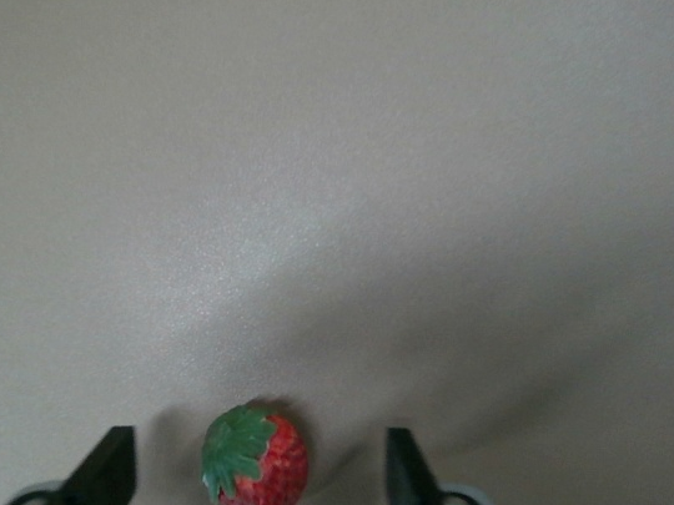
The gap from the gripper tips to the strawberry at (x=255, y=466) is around 0.020 m.
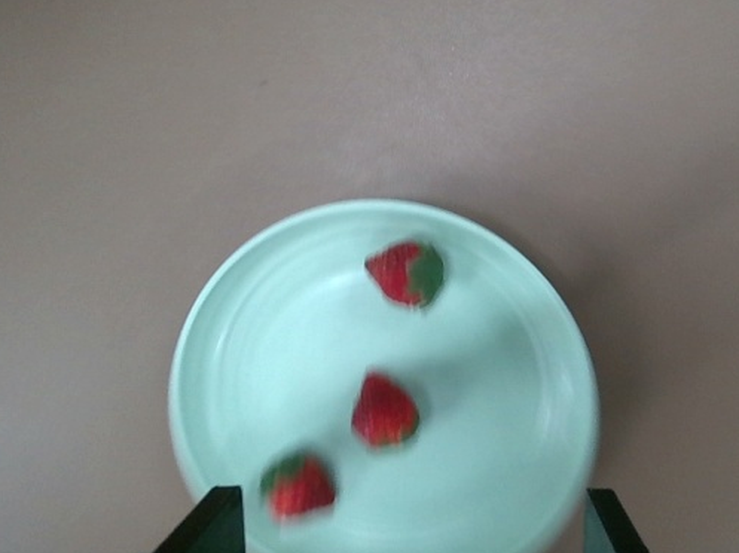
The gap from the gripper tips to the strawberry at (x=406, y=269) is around 0.113 m.
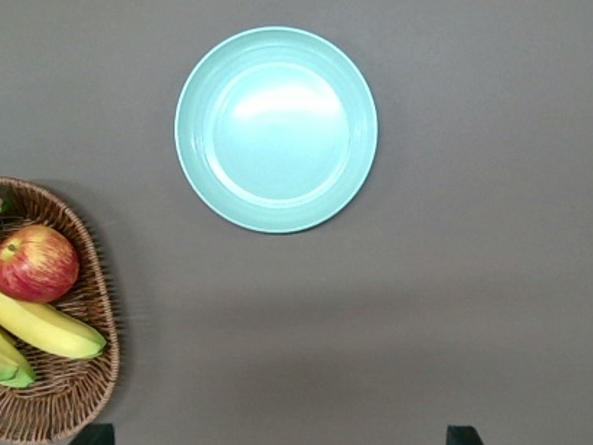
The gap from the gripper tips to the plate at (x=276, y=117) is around 0.434 m.
